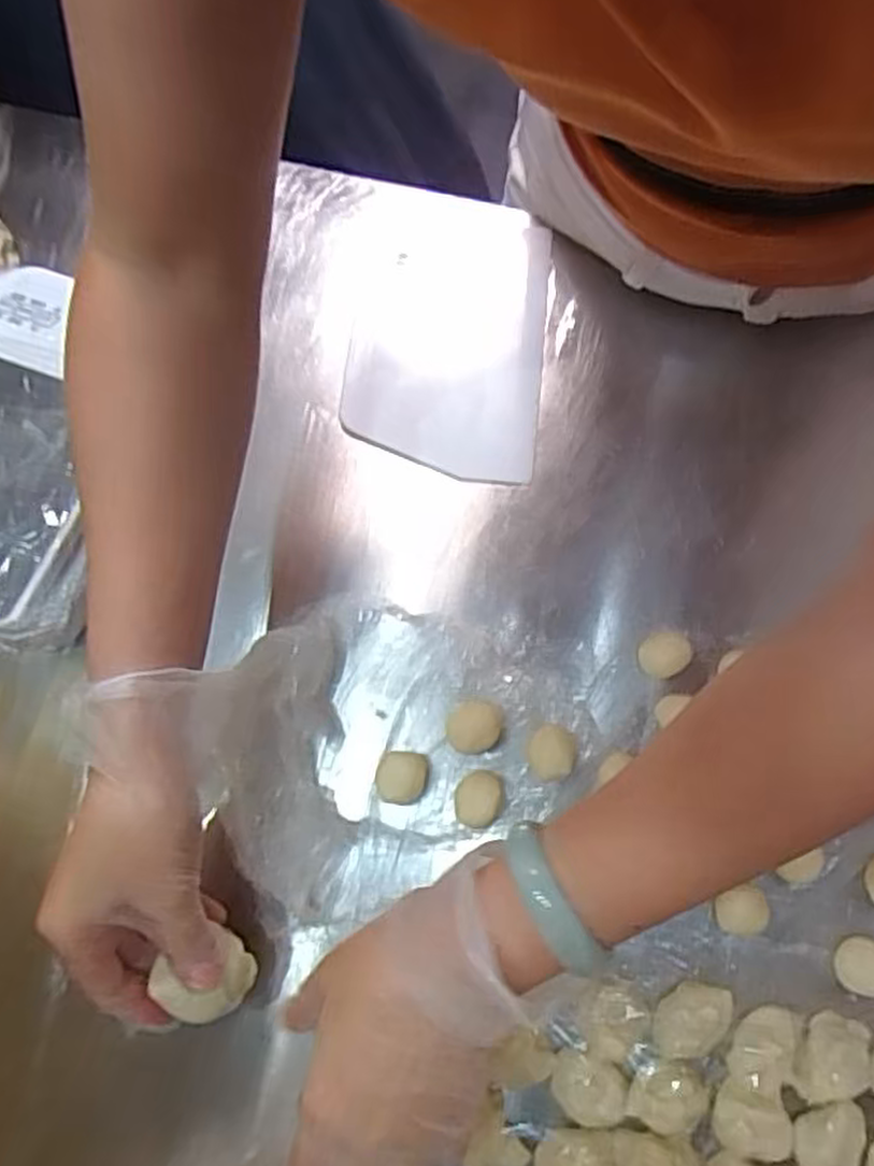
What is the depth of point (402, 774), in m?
0.433
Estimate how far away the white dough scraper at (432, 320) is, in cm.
53.7
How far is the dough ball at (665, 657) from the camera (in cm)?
46.3
